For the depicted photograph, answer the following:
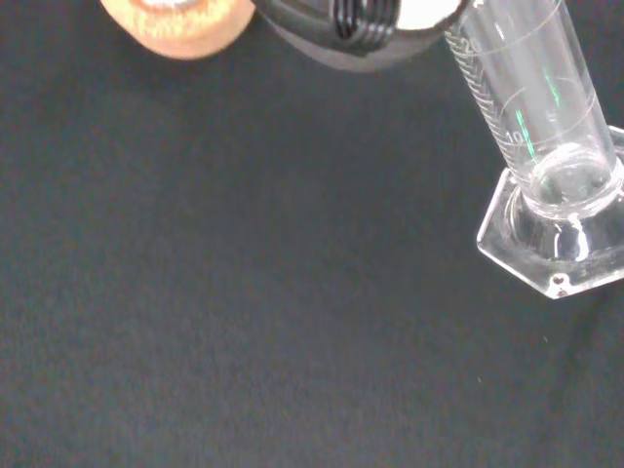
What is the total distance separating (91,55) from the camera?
12.55 inches

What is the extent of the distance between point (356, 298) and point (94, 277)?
5.51 inches

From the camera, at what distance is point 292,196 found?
0.313 m

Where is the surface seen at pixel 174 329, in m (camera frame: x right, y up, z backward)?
(-0.075, -0.050, -0.317)

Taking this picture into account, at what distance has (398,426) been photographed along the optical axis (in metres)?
0.310

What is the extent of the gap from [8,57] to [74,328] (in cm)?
14.9

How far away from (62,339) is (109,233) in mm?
62

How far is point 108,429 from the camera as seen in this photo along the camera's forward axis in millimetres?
318

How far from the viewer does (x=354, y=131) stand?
31.1 cm

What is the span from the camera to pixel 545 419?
1.005ft

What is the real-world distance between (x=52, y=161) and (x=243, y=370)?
0.151m

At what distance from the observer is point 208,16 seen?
28.8cm

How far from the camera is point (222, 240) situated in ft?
1.035

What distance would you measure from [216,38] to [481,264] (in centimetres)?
17.7

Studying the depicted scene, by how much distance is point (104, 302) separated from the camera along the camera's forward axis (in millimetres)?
319

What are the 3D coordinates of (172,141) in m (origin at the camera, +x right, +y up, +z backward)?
(-0.076, 0.049, -0.317)

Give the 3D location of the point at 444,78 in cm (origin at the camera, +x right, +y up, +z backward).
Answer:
(6.7, 8.1, -30.9)

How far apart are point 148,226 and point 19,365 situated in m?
0.101
